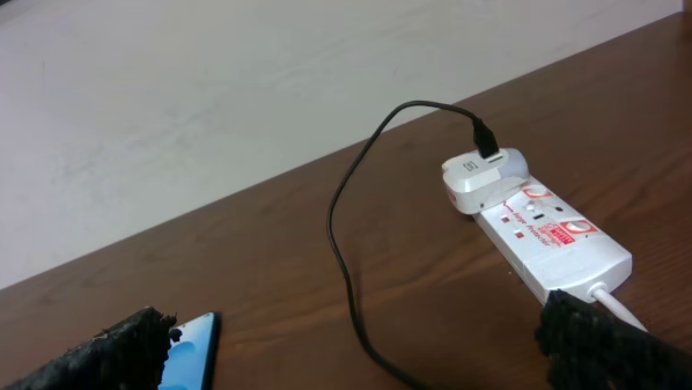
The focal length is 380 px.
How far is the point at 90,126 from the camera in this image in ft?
1.828

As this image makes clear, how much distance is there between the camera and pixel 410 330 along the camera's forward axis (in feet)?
0.935

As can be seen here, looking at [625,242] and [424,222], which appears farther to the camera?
[424,222]

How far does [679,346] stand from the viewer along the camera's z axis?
0.690ft

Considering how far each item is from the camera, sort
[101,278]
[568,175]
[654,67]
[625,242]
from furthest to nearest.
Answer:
[101,278], [654,67], [568,175], [625,242]

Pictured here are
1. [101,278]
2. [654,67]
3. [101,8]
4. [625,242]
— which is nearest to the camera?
[625,242]

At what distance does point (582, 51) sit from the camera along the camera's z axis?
0.569 metres

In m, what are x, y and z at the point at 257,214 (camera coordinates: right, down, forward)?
(-0.126, 0.028, 0.532)

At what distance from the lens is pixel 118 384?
2.84 inches

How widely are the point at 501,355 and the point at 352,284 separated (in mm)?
145

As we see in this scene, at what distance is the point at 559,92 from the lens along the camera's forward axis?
49.4cm

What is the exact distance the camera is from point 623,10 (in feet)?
1.806

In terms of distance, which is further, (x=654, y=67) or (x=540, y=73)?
(x=540, y=73)

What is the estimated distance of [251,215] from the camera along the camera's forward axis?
538 millimetres

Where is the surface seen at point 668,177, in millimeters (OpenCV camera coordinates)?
(267, -14, 311)

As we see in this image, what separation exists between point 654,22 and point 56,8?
83.9cm

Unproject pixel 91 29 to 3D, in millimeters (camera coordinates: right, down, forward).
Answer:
(-342, -223, 498)

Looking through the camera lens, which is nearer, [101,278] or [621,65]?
[621,65]

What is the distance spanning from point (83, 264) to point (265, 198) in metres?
0.347

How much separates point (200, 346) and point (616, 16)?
69.8 cm

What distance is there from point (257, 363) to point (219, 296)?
0.120m

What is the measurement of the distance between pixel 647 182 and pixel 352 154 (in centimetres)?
36.0

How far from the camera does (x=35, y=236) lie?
635 mm
